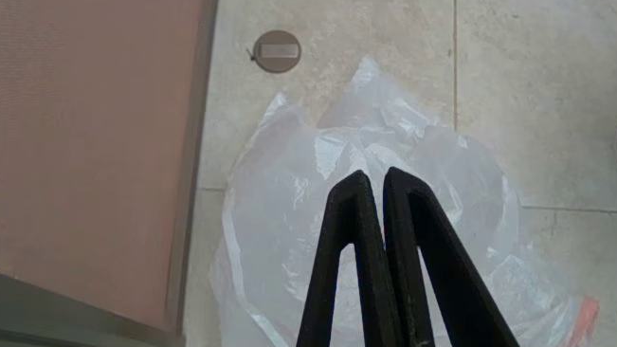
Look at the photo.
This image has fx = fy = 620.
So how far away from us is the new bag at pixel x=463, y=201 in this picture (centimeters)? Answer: 63.7 cm.
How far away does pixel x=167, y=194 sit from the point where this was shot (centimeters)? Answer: 60.9 cm.
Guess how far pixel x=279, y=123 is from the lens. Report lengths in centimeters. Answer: 55.0 cm.
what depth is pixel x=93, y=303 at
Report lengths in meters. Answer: 0.411 m.
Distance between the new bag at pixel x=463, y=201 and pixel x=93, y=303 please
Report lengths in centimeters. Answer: 38.1 cm.
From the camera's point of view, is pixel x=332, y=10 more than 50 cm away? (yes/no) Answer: Yes.
